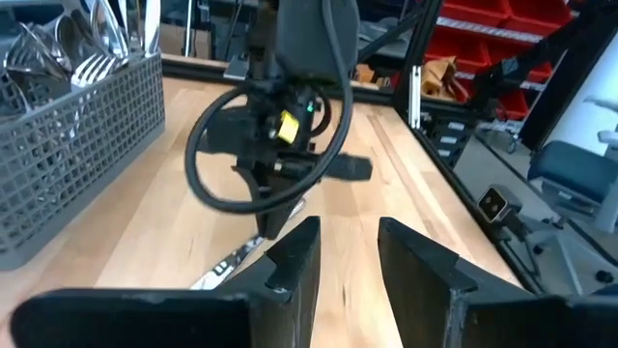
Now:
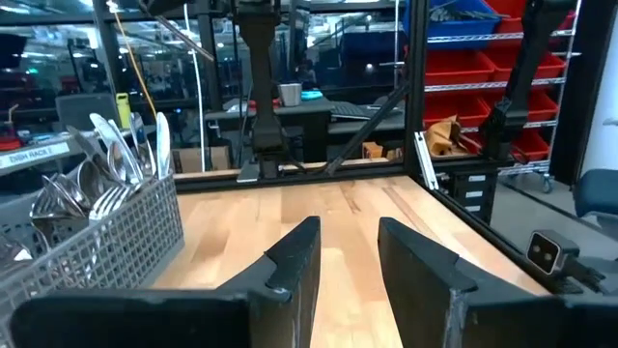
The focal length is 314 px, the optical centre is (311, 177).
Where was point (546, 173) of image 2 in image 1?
[515, 134]
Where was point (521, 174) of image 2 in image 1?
[494, 130]
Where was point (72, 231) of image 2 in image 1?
[51, 92]
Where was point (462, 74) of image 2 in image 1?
[475, 13]
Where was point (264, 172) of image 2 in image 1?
[253, 72]
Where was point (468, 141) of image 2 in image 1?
[458, 87]
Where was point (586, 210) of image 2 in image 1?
[536, 175]
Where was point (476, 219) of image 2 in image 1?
[444, 164]
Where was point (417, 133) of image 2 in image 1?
[415, 68]
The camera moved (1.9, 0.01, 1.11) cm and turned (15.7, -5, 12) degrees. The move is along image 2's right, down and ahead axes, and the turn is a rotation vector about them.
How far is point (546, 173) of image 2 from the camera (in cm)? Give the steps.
Match in image 1: (515, 134)
Lens distortion: small
Corrected for the turn = (515, 134) rotated by (-15.7, 5, -12) degrees = (547, 174)
Shift in x = 547 − 546 = 1 px, too small to triangulate
Depth ≈ 252.4 cm
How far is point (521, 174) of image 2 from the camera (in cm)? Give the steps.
Match in image 1: (494, 130)
Lens distortion: small
Corrected for the turn = (494, 130) rotated by (-15.7, 5, -12) degrees = (523, 174)
Shift in x = 523 − 521 = 2 px, too small to triangulate
Depth ≈ 265.6 cm
